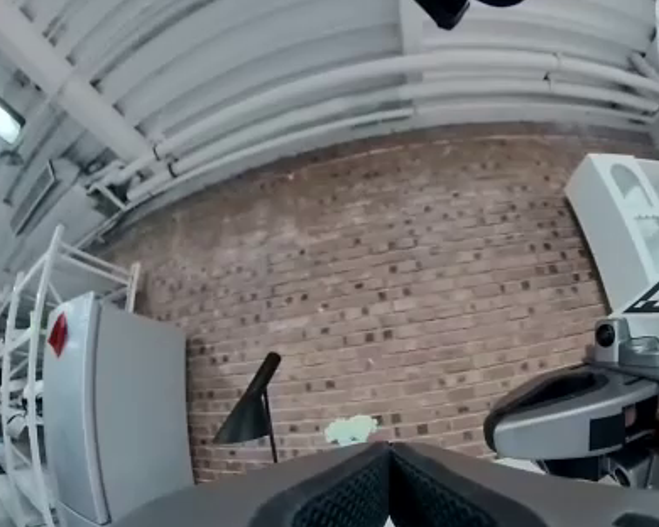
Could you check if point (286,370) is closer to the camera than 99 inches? Yes
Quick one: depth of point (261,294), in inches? 51.6 inches.
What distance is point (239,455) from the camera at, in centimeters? The camera is 99.6 centimeters from point (239,455).
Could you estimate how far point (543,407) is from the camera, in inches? 3.5 inches, roughly.
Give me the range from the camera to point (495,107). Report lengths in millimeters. It's roughly 1265 millimeters from the lens.
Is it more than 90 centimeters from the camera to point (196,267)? Yes
